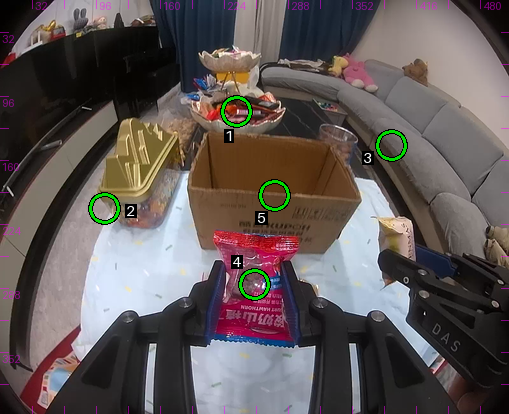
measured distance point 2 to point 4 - 116.0 cm
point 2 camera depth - 89.0 cm
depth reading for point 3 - 88.8 cm
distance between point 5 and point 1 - 36.2 cm
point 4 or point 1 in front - point 4
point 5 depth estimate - 22.8 cm
